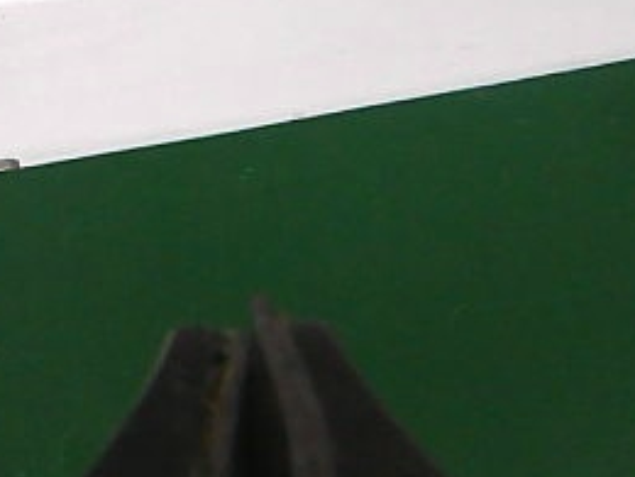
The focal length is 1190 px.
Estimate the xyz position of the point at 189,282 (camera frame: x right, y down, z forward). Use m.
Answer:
(-0.038, 0.013, 0.352)

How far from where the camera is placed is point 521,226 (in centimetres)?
36.3

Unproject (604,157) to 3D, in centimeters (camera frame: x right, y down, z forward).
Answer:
(8.9, -2.5, 37.8)

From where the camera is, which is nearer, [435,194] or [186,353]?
[186,353]

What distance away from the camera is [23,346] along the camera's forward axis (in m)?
0.339

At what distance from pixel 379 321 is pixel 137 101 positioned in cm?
19.5

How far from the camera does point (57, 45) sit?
516mm

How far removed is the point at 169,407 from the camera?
9.9 cm

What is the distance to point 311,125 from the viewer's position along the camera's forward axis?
390 mm

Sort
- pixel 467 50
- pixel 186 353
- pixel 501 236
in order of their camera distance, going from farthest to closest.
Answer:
pixel 467 50
pixel 501 236
pixel 186 353

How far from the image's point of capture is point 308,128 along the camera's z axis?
0.389 meters

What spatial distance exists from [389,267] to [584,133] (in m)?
0.082

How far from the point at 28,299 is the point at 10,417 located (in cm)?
3.9

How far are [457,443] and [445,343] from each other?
0.030 meters

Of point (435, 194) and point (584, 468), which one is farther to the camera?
point (435, 194)

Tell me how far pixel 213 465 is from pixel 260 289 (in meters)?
0.260

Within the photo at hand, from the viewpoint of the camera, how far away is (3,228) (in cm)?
36.5

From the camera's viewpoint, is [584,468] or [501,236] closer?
[584,468]

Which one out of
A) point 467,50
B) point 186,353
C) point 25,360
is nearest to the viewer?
point 186,353

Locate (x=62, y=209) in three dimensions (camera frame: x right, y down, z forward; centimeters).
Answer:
(-8.0, -0.9, 37.0)

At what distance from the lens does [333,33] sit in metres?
0.517

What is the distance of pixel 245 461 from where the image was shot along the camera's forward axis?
0.112 meters
